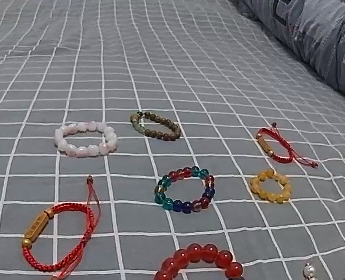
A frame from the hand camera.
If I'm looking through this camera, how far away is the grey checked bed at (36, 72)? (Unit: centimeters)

53.6 cm

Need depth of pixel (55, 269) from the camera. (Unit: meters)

0.212 m

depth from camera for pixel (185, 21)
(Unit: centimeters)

98.3 cm

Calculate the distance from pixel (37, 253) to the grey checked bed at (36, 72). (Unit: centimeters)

40.3 cm

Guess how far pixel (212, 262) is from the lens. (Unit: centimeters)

25.4 cm

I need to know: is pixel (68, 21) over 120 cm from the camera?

no

